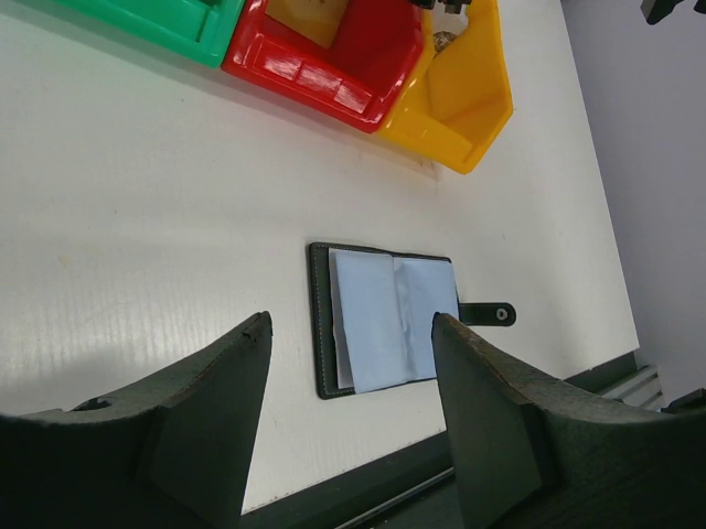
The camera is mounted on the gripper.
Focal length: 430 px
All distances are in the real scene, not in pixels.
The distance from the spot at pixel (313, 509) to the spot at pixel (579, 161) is 65.6 cm.
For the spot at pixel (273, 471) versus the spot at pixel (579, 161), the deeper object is the spot at pixel (579, 161).
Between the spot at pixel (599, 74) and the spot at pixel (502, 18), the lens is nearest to the spot at pixel (502, 18).
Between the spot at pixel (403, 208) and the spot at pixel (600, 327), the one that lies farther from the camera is the spot at pixel (600, 327).
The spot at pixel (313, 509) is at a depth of 25.5 cm.
